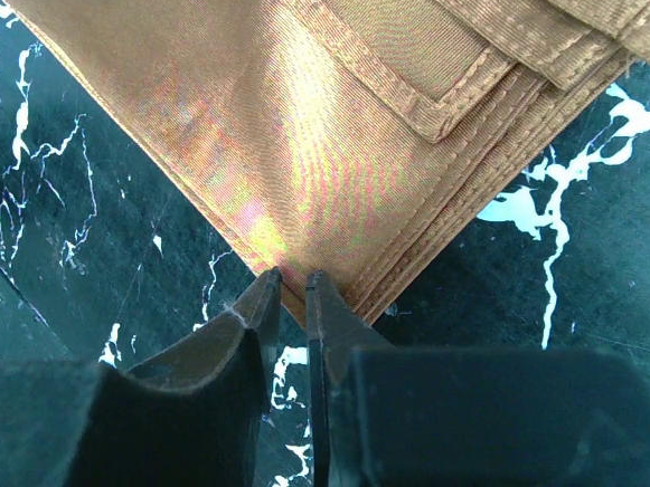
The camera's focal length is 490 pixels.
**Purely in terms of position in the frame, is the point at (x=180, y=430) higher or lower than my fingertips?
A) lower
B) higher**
A)

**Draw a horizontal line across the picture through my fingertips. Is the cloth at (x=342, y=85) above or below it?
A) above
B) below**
A)

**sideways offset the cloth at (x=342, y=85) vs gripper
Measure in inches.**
Right by 0.6in.

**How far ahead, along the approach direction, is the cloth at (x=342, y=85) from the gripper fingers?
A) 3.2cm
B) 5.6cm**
A)

